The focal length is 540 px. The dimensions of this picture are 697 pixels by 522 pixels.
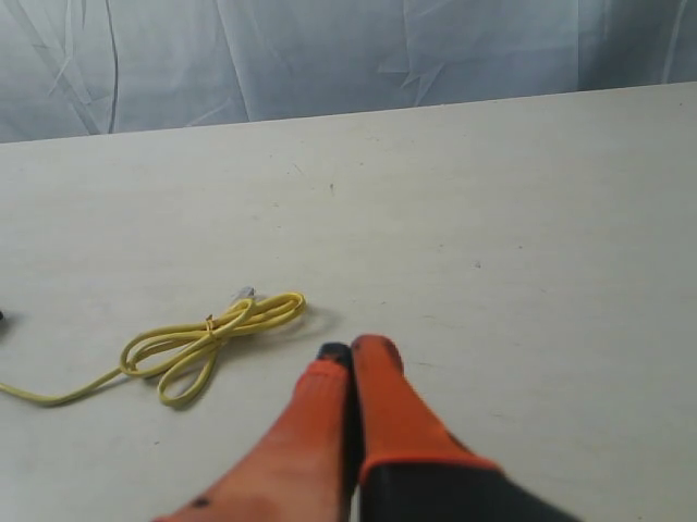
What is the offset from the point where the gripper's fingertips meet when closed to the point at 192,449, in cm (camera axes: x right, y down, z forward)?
(-9.1, 8.9, 19.2)

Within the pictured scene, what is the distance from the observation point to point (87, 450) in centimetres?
32.1

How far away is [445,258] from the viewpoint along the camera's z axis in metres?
0.422

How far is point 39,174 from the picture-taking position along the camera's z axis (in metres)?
0.637

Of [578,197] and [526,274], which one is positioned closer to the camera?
[526,274]

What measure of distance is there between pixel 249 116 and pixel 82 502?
62.8 centimetres

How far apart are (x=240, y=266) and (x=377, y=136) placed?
254 millimetres

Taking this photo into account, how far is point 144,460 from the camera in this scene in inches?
12.24

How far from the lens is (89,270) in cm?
46.9

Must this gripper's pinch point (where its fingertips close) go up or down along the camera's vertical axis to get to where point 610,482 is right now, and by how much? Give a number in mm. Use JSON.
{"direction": "down", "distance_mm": 87}

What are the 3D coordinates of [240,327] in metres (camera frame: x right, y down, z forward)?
(-0.072, 0.061, 0.361)

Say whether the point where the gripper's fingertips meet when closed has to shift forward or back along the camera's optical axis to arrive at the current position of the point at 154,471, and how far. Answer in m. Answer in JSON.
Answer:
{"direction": "forward", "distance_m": 0.184}

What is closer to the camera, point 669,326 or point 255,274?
point 669,326

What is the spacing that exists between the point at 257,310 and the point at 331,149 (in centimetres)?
27.8

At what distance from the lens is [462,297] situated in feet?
1.259

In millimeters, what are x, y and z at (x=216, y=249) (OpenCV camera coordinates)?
(-115, 10, 472)

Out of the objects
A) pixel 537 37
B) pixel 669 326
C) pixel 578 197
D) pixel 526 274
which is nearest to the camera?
pixel 669 326

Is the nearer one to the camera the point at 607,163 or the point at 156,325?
the point at 156,325

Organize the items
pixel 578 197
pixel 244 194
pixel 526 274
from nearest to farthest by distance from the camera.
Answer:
pixel 526 274
pixel 578 197
pixel 244 194

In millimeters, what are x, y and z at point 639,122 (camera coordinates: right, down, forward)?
(302, -119, 559)

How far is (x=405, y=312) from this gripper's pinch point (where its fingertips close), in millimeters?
263

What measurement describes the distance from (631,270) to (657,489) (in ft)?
0.543

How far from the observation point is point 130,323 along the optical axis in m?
0.406

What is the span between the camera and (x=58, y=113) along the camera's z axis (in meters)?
0.859

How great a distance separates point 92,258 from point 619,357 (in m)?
0.426

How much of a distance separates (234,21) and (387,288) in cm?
51.0

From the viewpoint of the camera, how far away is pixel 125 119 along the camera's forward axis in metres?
0.853
